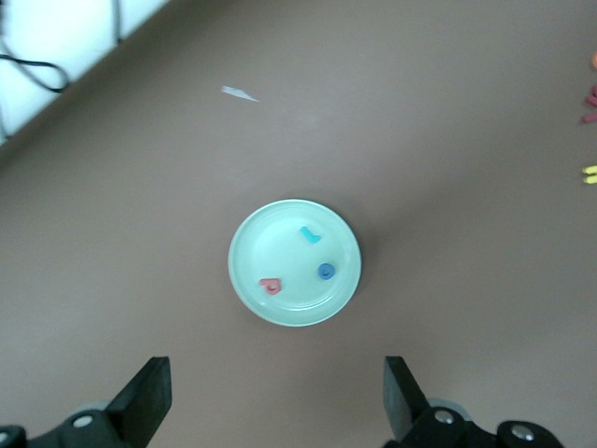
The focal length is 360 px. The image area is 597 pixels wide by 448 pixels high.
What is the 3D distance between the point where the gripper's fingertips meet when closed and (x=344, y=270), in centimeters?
39.6

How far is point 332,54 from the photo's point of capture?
51.1cm

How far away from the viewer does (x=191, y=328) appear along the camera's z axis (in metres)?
0.594

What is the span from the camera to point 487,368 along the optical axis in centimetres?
57.7

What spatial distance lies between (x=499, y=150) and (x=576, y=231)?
0.554 ft

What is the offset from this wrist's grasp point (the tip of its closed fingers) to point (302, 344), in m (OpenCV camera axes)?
(0.012, 0.128, 0.424)

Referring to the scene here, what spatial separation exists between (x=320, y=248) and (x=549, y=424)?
0.477 meters

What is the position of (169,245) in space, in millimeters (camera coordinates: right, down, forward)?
(-209, 27, 572)

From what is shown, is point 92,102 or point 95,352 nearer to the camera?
point 92,102

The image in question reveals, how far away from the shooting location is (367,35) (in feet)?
1.653

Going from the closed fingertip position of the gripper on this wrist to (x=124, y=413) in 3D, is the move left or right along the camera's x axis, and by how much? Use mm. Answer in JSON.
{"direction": "left", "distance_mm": 46}

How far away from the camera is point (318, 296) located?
566 millimetres

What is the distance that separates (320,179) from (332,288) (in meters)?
0.169

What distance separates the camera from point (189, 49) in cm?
52.1

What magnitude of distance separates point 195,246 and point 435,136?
39.8 cm

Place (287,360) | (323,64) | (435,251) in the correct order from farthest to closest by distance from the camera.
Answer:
(287,360)
(435,251)
(323,64)

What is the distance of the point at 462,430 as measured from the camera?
9.9cm

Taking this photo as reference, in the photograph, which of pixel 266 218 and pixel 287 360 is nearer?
pixel 266 218

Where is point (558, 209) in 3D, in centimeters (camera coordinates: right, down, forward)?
(38.0, -2.7, 52.9)

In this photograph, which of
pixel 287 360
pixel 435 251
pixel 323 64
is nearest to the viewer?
pixel 323 64

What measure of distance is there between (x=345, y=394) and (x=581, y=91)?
57.3 cm

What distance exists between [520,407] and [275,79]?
64.6 cm

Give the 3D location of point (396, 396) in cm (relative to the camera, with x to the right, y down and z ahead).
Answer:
(3.4, 6.0, 12.8)

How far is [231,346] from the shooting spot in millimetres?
595

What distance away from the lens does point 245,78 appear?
523 millimetres

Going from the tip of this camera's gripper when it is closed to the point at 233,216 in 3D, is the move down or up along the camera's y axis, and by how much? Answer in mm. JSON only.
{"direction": "up", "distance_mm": 81}

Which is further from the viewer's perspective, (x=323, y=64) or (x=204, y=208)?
(x=204, y=208)
